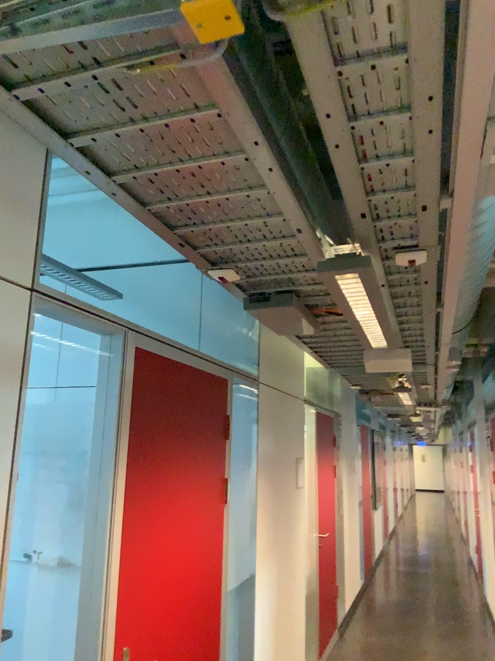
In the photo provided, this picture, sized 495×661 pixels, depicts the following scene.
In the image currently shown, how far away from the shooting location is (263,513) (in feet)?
10.6

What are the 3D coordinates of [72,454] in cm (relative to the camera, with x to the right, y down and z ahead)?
(-115, 86, 360)

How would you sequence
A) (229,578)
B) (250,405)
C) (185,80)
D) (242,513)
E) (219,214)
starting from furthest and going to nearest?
(250,405)
(242,513)
(229,578)
(219,214)
(185,80)

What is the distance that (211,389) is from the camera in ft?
8.41

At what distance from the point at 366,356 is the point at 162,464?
1375mm

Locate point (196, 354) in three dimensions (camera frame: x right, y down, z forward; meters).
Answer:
(-0.22, 0.13, 2.41)

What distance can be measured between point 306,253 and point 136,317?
2179 millimetres

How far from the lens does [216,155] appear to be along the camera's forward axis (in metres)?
1.10

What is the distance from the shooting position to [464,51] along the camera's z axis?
81 cm

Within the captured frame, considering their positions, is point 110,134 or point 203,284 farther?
point 203,284

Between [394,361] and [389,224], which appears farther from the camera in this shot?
[394,361]

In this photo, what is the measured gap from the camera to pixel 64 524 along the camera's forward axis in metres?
3.51

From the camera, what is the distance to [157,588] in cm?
193

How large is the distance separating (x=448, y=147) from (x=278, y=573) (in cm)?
312

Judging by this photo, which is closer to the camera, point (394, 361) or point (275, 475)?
point (394, 361)

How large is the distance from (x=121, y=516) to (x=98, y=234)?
96.4 inches

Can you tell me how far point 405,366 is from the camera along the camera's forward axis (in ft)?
10.2

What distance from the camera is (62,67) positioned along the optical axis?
851 millimetres

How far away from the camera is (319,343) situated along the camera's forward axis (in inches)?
120

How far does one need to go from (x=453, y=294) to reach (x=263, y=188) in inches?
39.5

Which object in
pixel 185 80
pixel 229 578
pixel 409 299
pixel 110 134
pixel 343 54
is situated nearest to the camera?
pixel 343 54

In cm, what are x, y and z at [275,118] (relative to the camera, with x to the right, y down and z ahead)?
(8, -55, 147)

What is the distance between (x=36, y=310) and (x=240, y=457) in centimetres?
169
